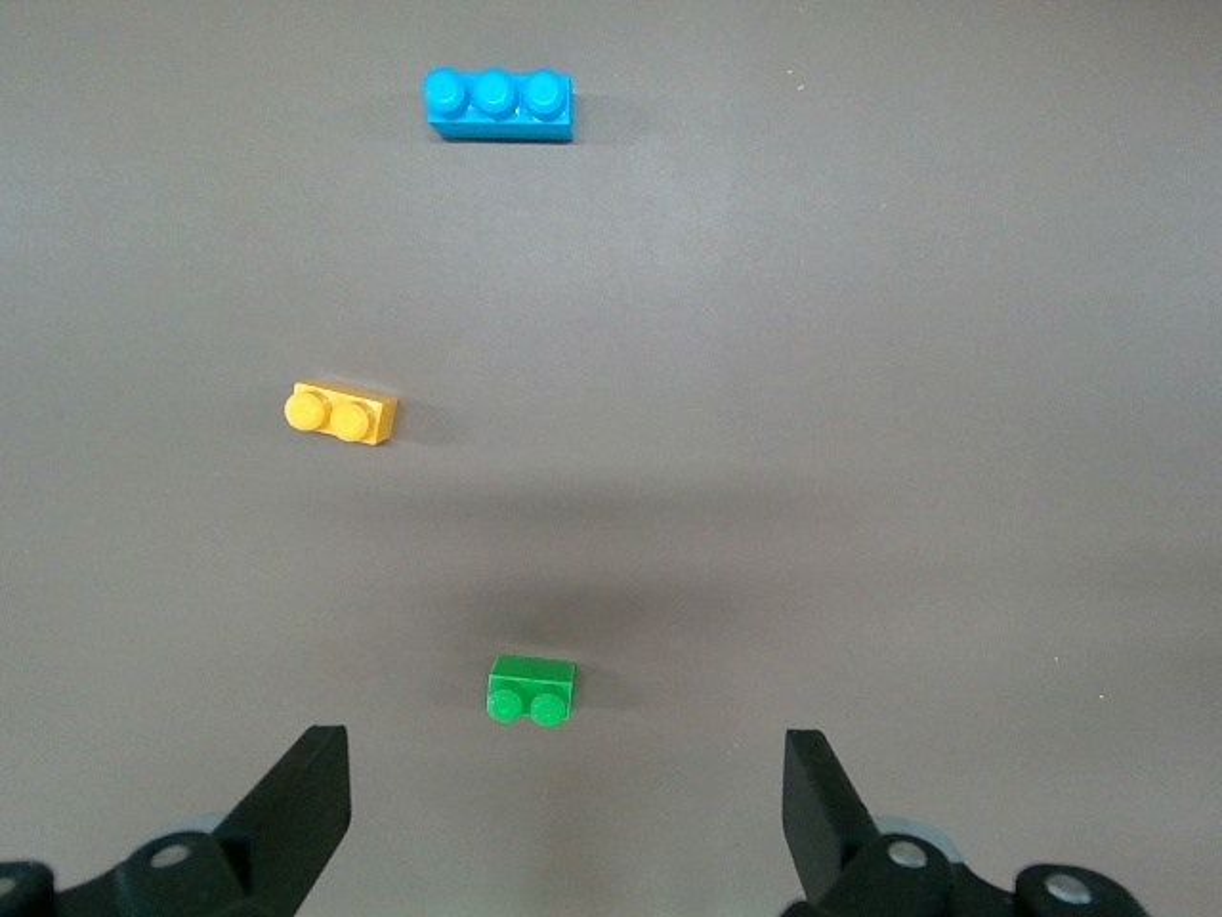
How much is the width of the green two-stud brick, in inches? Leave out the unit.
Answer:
2.6
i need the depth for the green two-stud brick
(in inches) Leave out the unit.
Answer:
21.7
